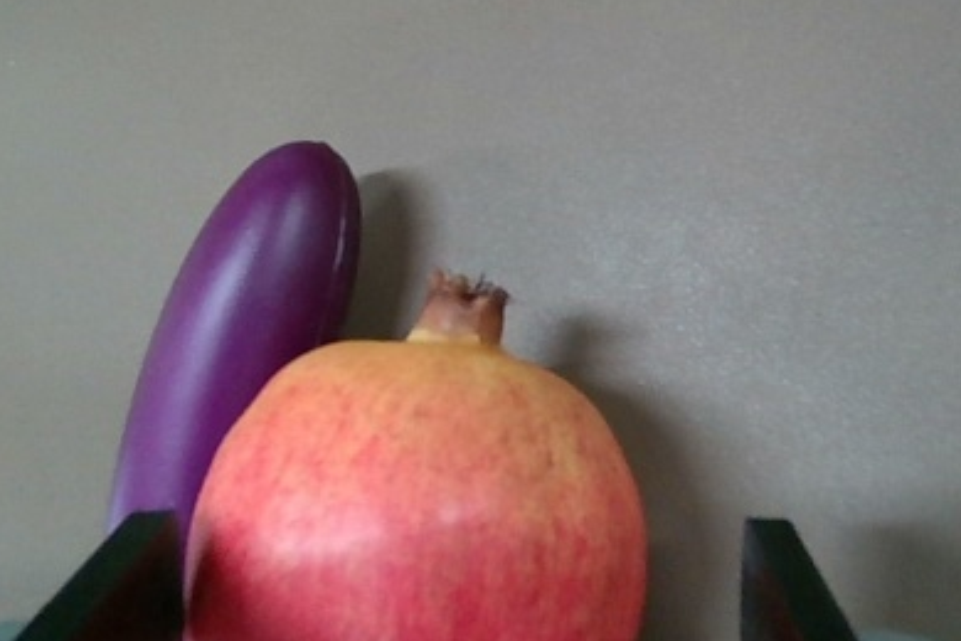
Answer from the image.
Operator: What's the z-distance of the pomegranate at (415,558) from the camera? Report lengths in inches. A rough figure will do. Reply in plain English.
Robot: In this image, the depth of the pomegranate at (415,558) is roughly 5in.
